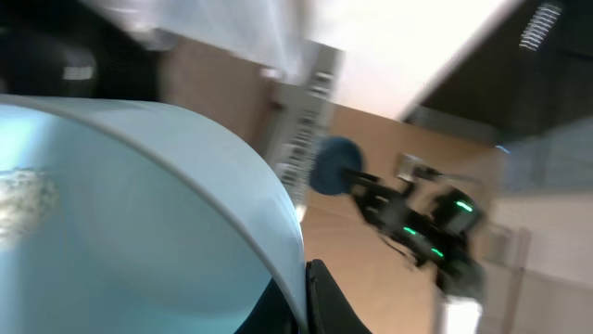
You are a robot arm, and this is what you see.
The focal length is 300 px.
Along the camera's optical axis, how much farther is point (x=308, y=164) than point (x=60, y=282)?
approximately 44.3 centimetres

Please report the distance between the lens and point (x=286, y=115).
approximately 57.5 centimetres

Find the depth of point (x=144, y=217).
approximately 12.7 centimetres

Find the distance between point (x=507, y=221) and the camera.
approximately 200.3 centimetres

